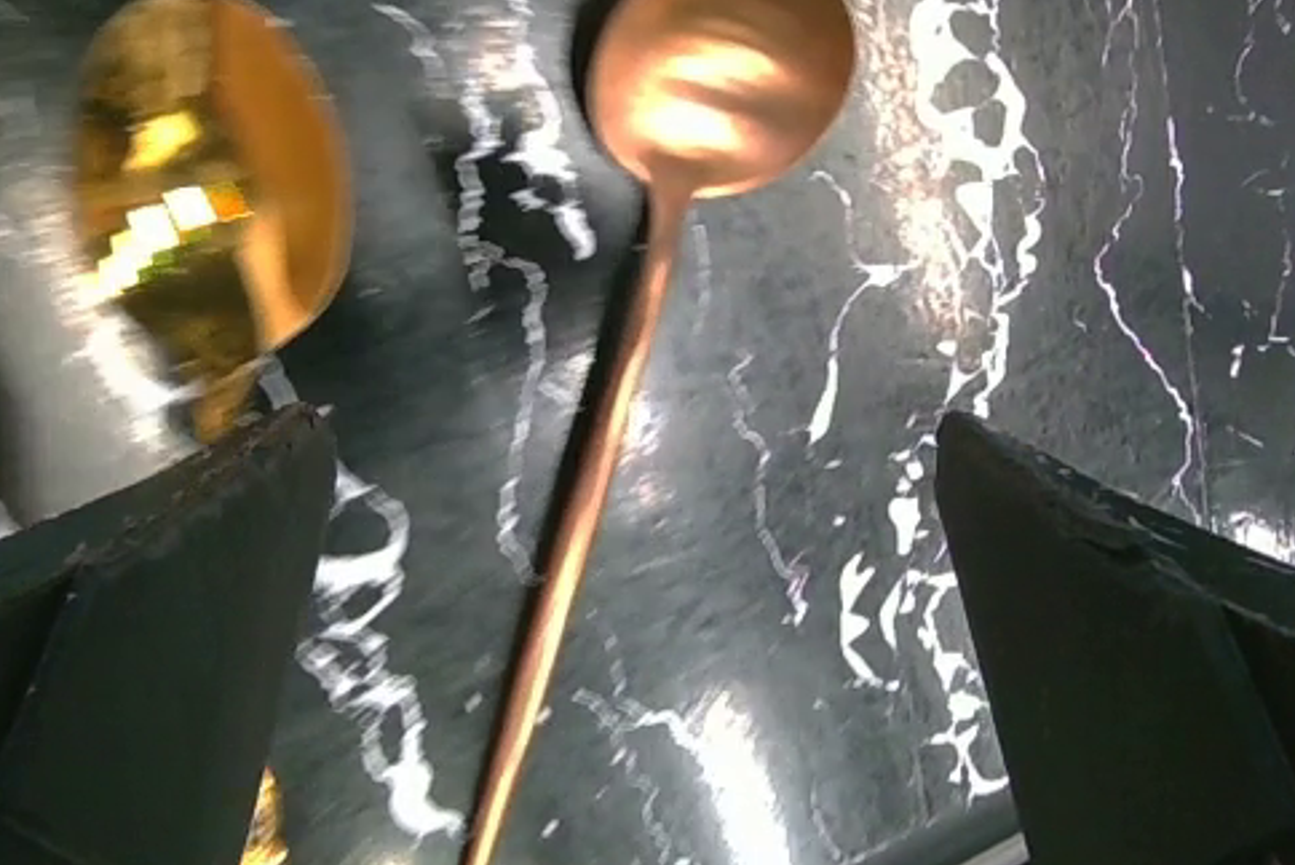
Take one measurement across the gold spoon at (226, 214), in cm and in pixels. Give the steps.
True size ~ 4.0 cm
Edge pixels: (78, 214), (349, 214)
Size in the image = 349 - 78 = 271 px
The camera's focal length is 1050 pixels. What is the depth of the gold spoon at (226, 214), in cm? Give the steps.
Depth = focal length * true size / size in the image = 1050 * 4.0 / 271 = 15.5 cm
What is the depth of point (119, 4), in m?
0.170
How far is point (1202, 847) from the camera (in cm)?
8.1
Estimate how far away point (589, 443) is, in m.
0.212
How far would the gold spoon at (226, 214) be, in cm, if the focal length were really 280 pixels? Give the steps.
Depth = focal length * true size / size in the image = 280 * 4.0 / 271 = 4.1 cm
